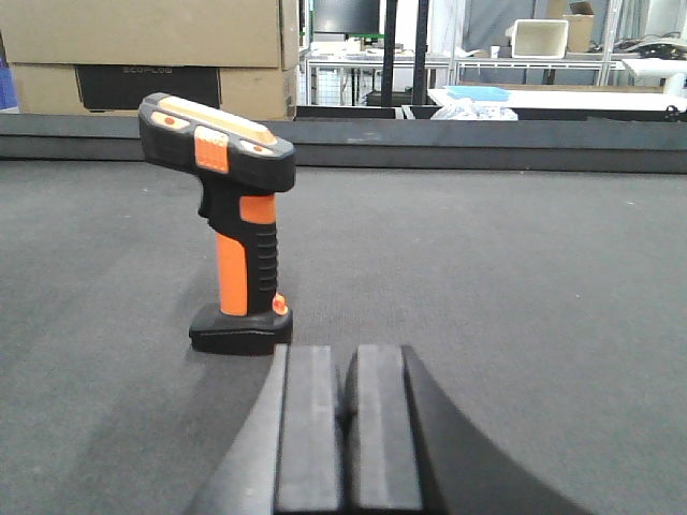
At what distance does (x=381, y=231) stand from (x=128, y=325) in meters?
0.324

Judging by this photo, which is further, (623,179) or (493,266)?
(623,179)

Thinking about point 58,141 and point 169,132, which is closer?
point 169,132

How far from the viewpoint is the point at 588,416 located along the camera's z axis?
1.156ft

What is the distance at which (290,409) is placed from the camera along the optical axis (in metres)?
0.094

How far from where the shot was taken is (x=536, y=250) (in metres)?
0.613

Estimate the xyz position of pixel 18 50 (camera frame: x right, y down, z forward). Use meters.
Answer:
(-0.551, -0.319, 0.898)

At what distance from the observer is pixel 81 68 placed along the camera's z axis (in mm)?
917

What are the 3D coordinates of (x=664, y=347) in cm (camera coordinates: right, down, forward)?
(25.3, 8.5, 43.0)

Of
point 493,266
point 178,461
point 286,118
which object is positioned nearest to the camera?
point 178,461

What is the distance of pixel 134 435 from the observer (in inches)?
12.94

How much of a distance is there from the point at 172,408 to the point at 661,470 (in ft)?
0.983

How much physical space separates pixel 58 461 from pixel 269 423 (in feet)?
0.921

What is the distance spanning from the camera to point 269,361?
0.405m

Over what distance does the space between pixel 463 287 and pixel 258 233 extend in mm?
228

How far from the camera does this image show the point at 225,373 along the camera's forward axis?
0.388m

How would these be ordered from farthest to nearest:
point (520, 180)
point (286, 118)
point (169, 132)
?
point (286, 118)
point (520, 180)
point (169, 132)

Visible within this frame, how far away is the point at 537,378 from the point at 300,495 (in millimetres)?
351

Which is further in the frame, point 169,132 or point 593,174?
point 593,174

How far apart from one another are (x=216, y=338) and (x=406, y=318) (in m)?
0.164

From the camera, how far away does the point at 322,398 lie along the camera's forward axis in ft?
0.316

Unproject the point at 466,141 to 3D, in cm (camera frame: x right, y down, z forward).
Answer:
(20.7, -17.3, 92.7)

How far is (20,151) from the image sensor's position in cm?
95.0
